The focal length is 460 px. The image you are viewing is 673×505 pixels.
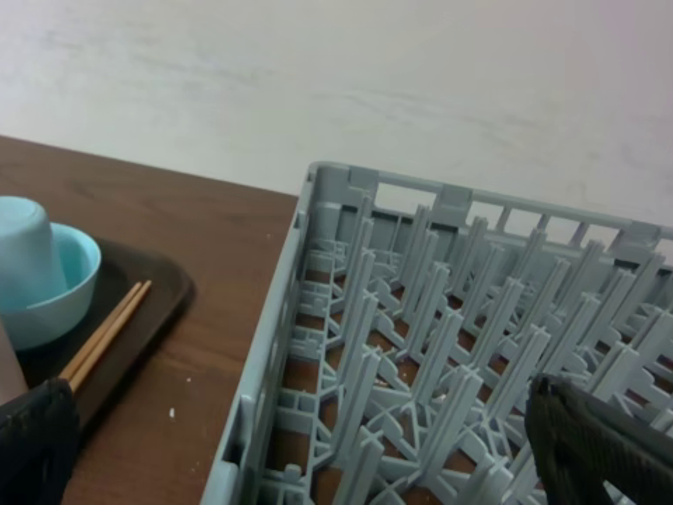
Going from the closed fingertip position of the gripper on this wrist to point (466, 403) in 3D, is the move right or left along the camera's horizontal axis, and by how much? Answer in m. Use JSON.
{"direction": "right", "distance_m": 0.077}

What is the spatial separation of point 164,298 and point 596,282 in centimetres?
37.3

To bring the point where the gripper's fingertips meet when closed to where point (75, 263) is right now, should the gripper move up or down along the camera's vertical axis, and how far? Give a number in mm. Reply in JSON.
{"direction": "up", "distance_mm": 26}

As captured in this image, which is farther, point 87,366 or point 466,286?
point 466,286

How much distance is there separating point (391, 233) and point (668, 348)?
0.25 m

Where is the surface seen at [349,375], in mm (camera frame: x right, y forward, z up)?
(8, 313, -84)

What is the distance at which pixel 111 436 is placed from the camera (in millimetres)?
256

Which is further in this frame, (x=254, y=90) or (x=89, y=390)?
(x=254, y=90)

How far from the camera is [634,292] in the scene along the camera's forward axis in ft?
1.37

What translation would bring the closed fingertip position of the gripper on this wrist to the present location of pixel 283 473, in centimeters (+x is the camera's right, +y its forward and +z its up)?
(-2.0, 16.1, -9.1)

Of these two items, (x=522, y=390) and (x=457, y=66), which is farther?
(x=457, y=66)

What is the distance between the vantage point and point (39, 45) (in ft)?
1.76

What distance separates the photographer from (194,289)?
0.39 m

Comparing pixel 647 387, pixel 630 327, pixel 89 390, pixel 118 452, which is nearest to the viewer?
pixel 118 452

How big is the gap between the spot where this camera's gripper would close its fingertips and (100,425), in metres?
0.22

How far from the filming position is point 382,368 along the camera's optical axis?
338mm

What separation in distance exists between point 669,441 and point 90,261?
34.3 cm

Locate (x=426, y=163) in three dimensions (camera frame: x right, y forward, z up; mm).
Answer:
(107, 560, 107)

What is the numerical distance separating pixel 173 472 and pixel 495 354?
0.27 m

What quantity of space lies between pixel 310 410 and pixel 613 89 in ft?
1.51

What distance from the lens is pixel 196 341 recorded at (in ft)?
1.11

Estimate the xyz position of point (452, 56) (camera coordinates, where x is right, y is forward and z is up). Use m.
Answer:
(0.123, 0.501, 0.211)

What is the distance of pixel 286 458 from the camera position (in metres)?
0.27

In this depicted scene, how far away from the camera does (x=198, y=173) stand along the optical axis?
0.60 meters

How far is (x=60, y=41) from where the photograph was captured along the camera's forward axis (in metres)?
0.53

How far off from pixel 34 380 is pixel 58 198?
0.28 m

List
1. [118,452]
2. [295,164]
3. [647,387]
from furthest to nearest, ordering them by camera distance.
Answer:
[295,164]
[647,387]
[118,452]
